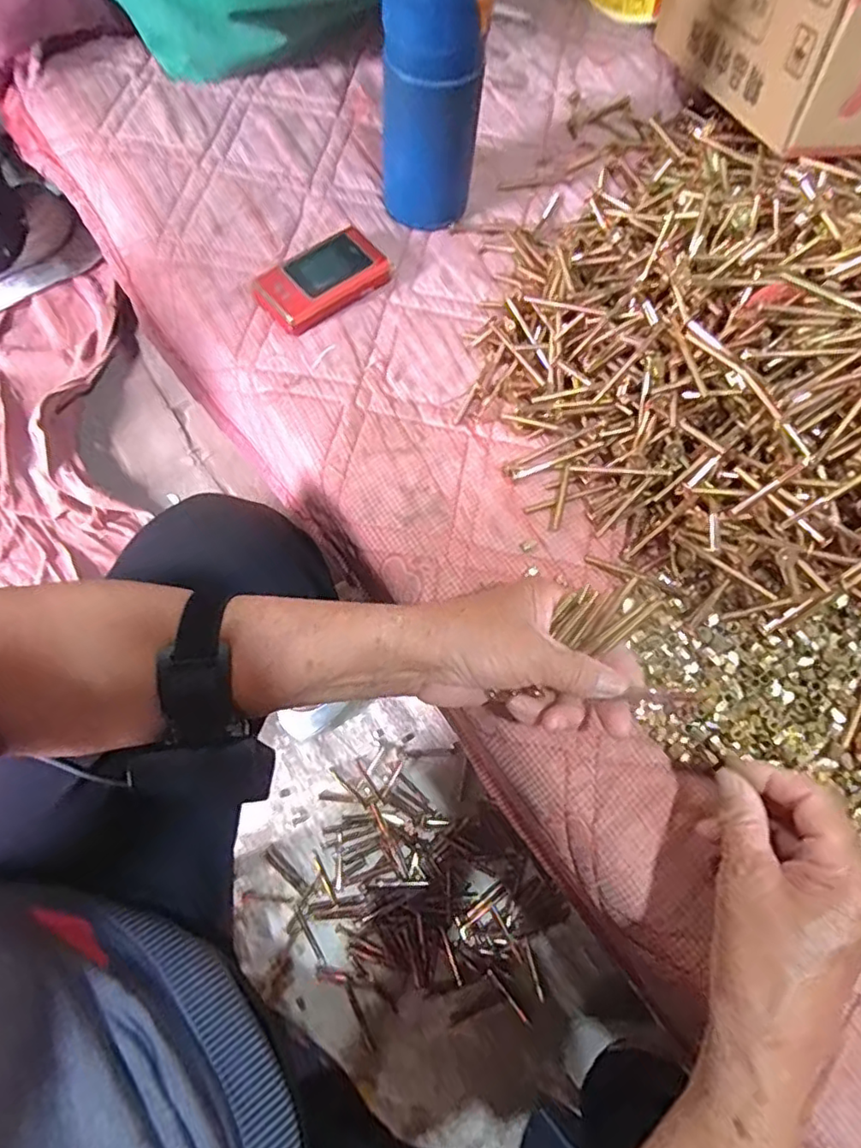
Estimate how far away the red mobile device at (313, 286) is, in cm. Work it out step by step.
Opposite edges: (268, 313), (377, 248)
Real size ≈ 10.3 cm
Apparent size = √((377 − 268)² + (313 − 248)²) = 127 px
Focal length ≈ 600 px
Depth = focal length × real size ÷ apparent size = 600 × 10.3 ÷ 127 = 48.7 cm
